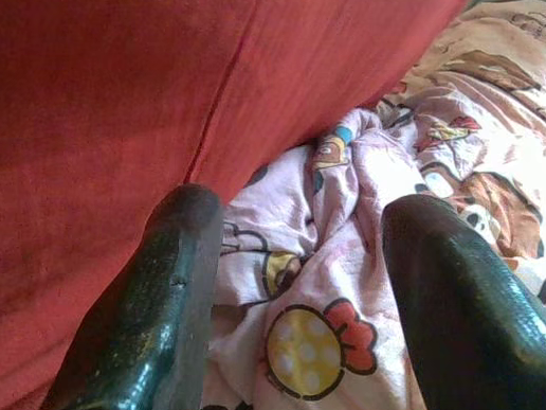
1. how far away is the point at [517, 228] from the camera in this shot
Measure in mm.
539mm, roughly.
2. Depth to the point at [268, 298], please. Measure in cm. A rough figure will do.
Roughly 38cm from the viewpoint.
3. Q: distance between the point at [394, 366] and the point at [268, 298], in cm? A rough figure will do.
About 12cm, straight-line.
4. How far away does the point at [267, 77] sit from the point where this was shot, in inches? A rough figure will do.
Estimated at 8in.
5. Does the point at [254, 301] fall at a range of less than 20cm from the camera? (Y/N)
N
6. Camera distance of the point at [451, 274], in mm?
70mm, roughly.
